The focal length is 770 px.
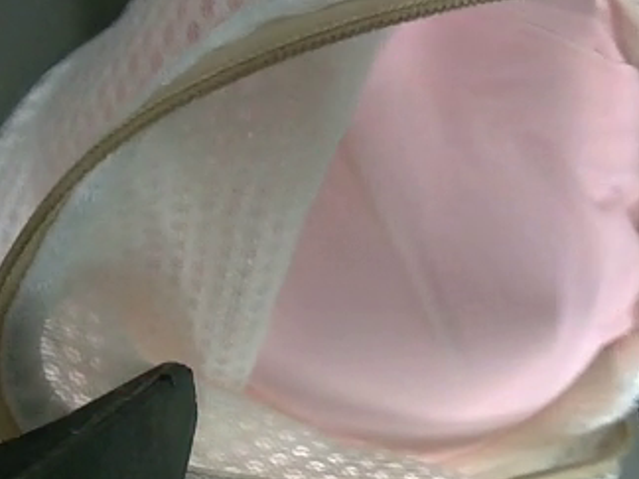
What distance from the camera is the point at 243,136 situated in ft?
0.453

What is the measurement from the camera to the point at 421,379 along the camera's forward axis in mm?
178

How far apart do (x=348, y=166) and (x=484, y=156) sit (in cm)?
3.1

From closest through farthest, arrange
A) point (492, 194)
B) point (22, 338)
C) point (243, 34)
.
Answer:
point (243, 34)
point (22, 338)
point (492, 194)

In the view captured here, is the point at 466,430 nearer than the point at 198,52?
No

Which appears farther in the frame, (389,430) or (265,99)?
(389,430)

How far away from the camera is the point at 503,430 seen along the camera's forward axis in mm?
183

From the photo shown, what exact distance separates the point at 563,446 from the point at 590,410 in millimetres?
11

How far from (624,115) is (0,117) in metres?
0.134

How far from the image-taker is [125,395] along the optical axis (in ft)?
0.412

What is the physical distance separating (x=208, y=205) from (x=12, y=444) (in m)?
0.053

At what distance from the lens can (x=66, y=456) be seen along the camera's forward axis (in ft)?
0.329

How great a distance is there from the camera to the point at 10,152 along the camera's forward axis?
0.166 meters

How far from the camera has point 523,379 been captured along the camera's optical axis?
0.178 m

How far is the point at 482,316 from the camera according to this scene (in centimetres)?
17.8

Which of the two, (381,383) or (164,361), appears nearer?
(164,361)

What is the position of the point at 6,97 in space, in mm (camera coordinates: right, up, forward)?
(-65, 30, 172)

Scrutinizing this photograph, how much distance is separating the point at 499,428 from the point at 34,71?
0.132m

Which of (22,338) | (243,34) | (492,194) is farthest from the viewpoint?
(492,194)

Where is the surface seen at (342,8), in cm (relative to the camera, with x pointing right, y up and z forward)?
(0.4, 3.7, 12.5)

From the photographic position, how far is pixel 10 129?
0.171m

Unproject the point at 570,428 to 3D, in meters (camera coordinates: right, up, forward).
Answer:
(0.062, -0.047, 0.184)

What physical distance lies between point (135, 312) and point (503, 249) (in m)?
0.083
